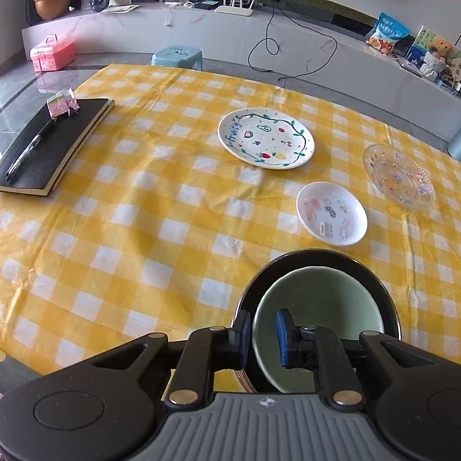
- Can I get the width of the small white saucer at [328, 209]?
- I'd estimate 0.098 m.
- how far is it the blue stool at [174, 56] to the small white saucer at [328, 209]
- My estimate is 1.148 m.
